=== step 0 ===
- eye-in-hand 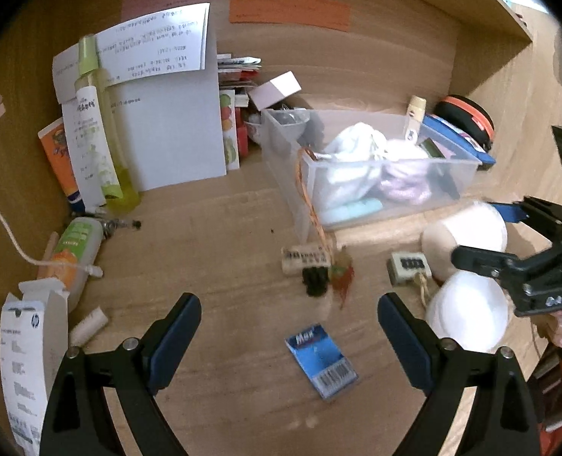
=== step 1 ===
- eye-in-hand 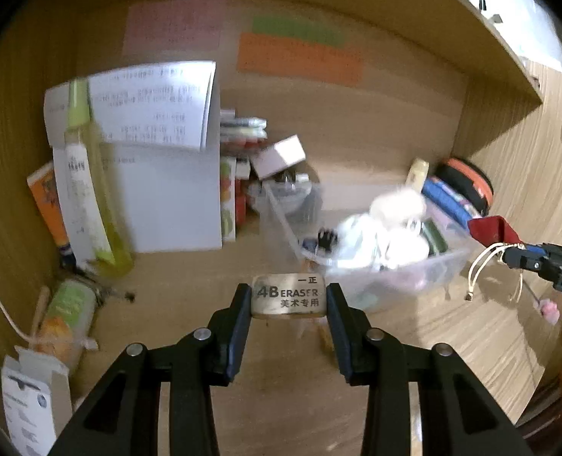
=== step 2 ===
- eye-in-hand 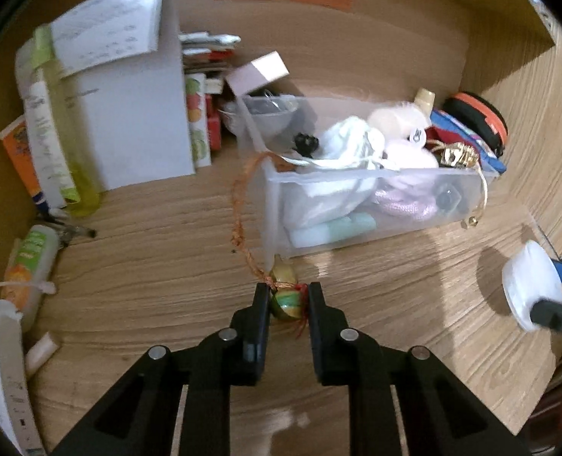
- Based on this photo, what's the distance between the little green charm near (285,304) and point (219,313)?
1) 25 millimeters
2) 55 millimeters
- 2
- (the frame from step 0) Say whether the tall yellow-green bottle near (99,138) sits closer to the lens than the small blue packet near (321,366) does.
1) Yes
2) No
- 2
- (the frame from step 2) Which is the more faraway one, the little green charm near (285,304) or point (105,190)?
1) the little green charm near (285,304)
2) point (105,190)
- 2
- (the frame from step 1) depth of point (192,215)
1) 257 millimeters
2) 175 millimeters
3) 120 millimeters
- 1
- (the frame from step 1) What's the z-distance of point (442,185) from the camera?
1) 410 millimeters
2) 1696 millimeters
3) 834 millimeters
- 1
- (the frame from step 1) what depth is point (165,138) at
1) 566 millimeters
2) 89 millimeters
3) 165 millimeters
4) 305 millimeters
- 3
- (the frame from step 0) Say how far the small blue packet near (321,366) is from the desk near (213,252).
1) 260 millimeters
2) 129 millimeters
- 2
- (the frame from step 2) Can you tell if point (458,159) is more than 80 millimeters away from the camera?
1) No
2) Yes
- 2
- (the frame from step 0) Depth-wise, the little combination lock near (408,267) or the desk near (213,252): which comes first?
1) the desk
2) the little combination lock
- 2
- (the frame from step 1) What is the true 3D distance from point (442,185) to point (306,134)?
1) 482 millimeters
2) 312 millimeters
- 2
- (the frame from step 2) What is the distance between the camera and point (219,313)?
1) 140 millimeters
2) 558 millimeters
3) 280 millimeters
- 1
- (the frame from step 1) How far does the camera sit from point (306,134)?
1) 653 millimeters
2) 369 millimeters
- 2
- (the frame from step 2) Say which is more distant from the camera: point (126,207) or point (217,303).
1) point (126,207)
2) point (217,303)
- 1
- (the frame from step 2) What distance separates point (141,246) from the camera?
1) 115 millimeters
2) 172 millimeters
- 2
